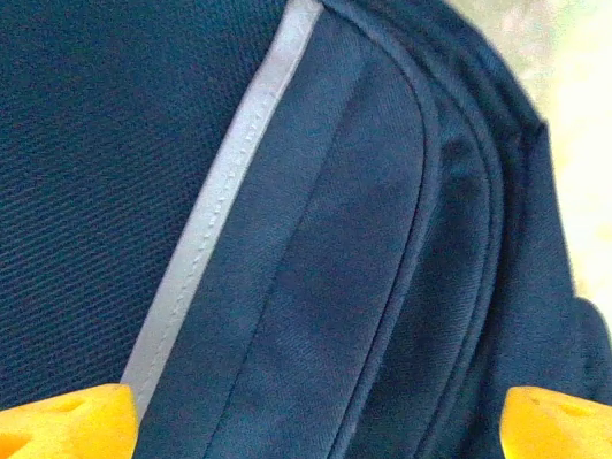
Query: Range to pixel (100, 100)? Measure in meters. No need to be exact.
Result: Close to 0.14 meters.
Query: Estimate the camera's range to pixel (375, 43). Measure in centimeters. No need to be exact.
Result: Roughly 13 centimeters from the viewpoint.
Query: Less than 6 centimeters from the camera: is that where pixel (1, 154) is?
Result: no
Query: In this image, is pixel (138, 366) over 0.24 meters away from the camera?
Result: no
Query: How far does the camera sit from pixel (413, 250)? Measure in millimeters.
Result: The camera is 127 millimeters from pixel (413, 250).
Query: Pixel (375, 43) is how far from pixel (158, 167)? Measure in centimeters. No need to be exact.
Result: Roughly 7 centimeters.
